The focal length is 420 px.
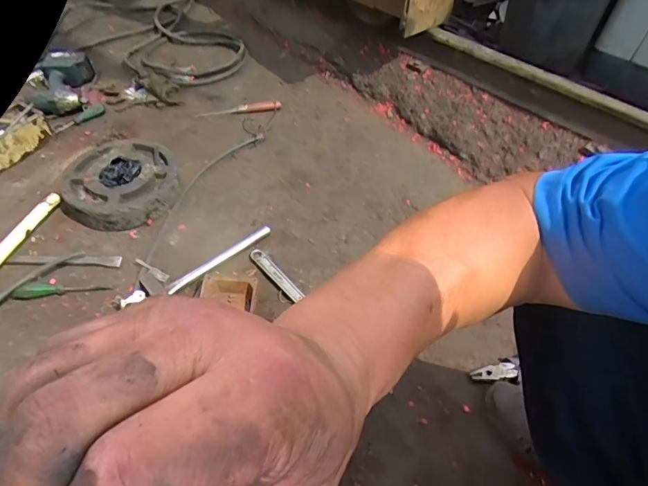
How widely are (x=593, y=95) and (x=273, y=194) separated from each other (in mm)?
969

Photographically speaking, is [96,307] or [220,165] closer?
[96,307]

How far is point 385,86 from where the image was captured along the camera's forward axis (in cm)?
136.5

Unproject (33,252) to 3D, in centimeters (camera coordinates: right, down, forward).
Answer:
(-61.2, 2.0, 88.3)

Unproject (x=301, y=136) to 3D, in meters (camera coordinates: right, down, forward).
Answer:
(-0.065, -0.309, 1.219)

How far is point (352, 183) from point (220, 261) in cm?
39.8

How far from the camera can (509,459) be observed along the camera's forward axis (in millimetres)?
628

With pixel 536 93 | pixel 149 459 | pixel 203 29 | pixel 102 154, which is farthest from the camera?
pixel 203 29

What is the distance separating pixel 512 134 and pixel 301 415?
1176mm

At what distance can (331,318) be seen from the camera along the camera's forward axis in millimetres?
194

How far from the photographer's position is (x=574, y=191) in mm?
276

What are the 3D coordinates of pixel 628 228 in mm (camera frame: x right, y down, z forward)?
(180, -8, 247)

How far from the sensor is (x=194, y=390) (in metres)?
0.104

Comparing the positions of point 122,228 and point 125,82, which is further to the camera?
point 125,82

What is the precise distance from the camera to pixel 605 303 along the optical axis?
277 mm

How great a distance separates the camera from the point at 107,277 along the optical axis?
0.855m

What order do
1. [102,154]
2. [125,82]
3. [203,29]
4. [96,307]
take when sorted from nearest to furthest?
[96,307]
[102,154]
[125,82]
[203,29]

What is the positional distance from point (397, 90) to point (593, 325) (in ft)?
3.901

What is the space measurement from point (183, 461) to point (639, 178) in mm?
284

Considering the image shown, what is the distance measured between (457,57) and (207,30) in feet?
3.552

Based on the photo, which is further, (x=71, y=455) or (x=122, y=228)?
(x=122, y=228)

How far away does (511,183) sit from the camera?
0.310m

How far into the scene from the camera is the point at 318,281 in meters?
0.846
